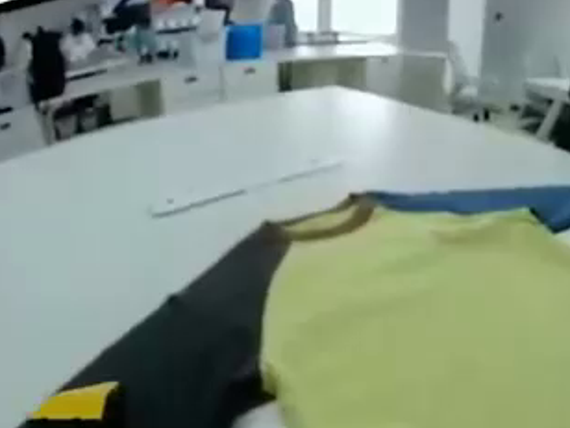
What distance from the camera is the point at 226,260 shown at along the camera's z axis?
0.383 m

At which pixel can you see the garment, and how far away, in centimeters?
(458, 345), 25.2 centimeters

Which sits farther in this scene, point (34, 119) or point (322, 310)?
point (34, 119)

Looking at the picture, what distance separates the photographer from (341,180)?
1.780 ft

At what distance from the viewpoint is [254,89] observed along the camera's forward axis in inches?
97.15

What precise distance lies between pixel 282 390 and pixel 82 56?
5972 mm

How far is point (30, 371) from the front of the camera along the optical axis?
0.838ft

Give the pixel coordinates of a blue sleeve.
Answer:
(532, 202)

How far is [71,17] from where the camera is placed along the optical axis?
475.4 cm

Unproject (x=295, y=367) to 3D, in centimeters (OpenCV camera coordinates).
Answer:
(0.5, 10.4, 25.3)

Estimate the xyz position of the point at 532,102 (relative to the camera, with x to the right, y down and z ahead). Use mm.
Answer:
(1553, -739, 2081)

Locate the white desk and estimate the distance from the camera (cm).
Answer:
[23,252], 42.5 cm

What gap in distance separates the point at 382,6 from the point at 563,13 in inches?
92.36

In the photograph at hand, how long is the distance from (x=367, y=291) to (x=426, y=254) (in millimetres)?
82

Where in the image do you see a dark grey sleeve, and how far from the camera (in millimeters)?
(180, 364), 264 millimeters

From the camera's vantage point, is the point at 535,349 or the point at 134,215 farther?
the point at 134,215

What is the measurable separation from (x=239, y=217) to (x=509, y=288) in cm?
30.5

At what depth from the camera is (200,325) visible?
0.988ft

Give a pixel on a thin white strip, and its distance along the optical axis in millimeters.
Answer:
(245, 186), 540 millimeters

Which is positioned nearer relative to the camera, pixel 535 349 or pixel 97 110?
pixel 535 349

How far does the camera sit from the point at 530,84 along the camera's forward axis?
74.62 inches

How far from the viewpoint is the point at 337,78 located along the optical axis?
2896 mm
